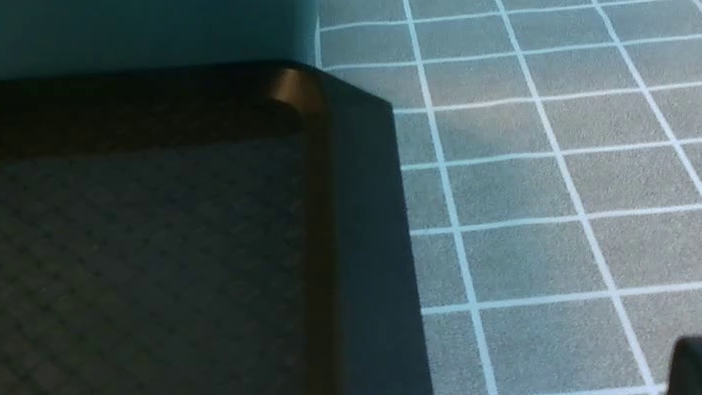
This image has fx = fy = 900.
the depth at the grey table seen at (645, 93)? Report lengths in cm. Roughly 35.4 cm.
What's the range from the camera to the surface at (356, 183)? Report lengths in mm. It's 305 mm away.
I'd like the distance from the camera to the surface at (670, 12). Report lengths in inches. Roughly 15.6 in.
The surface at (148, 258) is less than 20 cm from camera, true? No
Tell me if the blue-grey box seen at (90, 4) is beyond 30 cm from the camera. Yes
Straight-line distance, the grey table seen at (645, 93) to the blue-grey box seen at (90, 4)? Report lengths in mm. About 226 mm apart.
